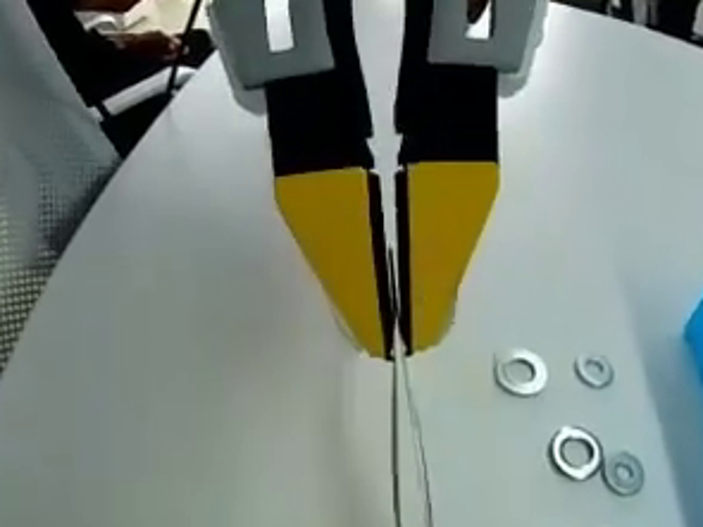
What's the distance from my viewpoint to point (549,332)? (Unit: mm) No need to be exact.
about 182 millimetres
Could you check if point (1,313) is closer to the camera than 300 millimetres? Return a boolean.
true
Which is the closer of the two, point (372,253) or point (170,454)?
point (372,253)
